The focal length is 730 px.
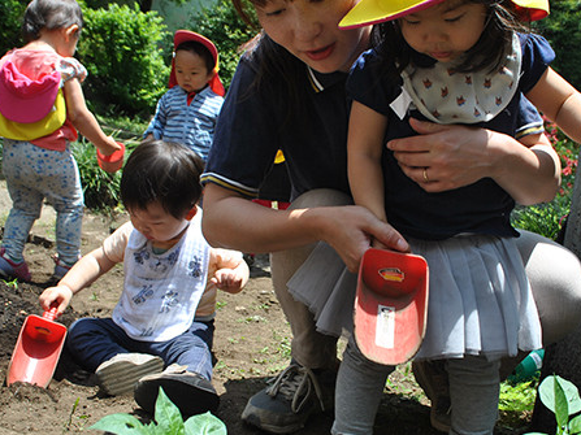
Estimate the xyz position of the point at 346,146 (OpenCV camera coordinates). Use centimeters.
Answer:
(15, -19, 196)

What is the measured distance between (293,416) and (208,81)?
2.81 m

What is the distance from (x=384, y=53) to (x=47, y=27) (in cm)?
259

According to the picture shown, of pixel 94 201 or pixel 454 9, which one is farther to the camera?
pixel 94 201

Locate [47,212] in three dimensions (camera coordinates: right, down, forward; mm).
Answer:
(-1548, -33, 4754)

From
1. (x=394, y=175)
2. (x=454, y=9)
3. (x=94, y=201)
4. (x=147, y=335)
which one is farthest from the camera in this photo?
(x=94, y=201)

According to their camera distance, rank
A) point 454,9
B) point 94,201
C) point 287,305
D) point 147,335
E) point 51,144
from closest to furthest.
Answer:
point 454,9
point 287,305
point 147,335
point 51,144
point 94,201

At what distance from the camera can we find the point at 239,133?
1933 millimetres

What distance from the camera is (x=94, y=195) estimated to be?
5187 mm

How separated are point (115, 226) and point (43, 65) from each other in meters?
1.46

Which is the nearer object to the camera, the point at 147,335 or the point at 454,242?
the point at 454,242

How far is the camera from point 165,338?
99.3 inches

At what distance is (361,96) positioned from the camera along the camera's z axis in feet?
5.63

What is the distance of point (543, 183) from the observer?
5.72 ft

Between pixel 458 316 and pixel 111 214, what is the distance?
3815 millimetres

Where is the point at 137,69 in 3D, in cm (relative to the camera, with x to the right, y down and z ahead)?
(-201, -195, 974)

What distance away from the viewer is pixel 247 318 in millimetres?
3225

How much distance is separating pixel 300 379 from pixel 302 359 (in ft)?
0.22

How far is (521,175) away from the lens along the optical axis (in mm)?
1710

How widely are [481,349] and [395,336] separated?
0.23 meters

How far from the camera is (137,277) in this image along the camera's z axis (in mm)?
2620

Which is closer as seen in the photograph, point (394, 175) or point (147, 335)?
point (394, 175)

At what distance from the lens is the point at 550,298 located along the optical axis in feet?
5.90
